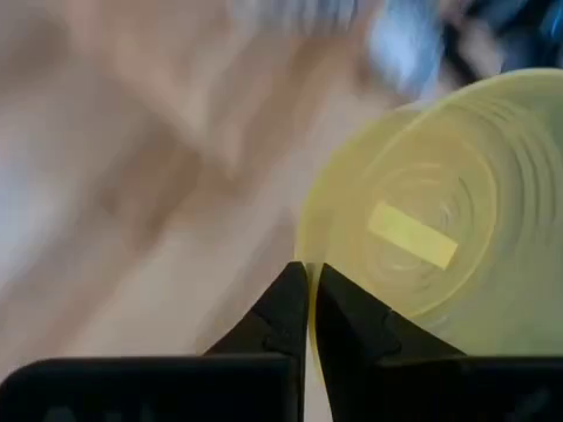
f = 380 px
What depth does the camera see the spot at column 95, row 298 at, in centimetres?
32.8 cm.
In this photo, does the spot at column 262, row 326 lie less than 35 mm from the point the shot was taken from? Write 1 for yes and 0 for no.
0
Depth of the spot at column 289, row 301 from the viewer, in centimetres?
Roughly 7.9 cm from the viewpoint.
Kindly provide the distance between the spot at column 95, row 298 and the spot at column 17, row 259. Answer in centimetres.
~6.9 cm
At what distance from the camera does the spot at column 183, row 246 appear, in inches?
It's 15.3 in away.
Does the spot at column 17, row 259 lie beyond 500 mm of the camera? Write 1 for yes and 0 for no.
0
